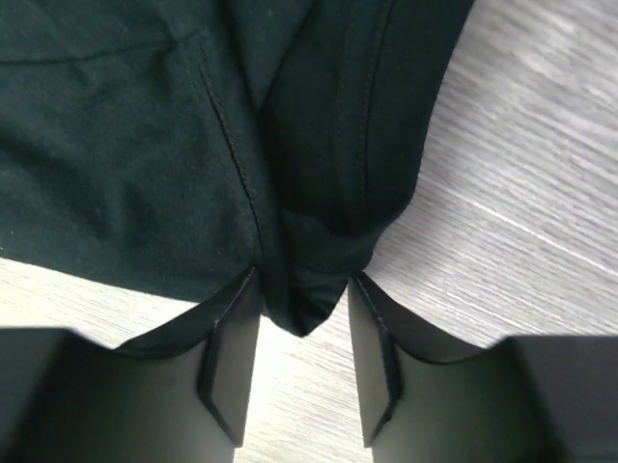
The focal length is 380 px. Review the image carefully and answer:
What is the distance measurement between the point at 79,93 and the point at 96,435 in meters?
0.12

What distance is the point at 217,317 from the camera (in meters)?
0.09

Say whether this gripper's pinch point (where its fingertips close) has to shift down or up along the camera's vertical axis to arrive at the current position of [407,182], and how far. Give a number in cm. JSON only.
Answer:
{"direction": "up", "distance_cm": 3.4}

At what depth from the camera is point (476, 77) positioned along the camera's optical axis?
105mm

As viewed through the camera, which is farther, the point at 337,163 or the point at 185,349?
the point at 337,163

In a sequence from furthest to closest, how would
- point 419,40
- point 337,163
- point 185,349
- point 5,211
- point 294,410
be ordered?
1. point 294,410
2. point 5,211
3. point 337,163
4. point 419,40
5. point 185,349

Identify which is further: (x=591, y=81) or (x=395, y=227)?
(x=395, y=227)

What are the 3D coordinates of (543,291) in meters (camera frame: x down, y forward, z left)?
(0.023, 0.143, -0.089)

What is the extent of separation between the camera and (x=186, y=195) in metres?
0.14

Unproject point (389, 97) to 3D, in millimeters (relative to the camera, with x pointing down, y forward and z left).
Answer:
(-38, 108, -23)

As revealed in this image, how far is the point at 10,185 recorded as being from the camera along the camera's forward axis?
0.14 meters

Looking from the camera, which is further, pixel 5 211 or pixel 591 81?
pixel 5 211

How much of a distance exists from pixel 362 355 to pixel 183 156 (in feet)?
0.29

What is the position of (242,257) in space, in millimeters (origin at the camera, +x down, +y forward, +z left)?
(10, 147, 26)

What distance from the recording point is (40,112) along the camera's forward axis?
129 mm

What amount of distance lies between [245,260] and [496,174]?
0.308ft

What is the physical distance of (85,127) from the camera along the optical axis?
13.1 centimetres

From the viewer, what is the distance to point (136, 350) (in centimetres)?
6.9

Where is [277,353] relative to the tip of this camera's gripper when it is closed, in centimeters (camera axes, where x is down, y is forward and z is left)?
(4.2, 3.7, 1.3)

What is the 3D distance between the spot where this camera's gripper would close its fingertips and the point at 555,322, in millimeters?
103

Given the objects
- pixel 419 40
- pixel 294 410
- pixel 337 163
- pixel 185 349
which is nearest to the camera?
pixel 185 349

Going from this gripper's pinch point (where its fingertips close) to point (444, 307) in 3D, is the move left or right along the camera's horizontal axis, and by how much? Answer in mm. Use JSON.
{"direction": "right", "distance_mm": 58}

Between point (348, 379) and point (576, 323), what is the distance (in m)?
0.10

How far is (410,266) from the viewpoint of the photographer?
0.14 meters

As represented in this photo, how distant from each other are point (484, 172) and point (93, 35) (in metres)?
0.13

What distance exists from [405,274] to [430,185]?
3.9 cm

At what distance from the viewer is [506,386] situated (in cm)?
3.6
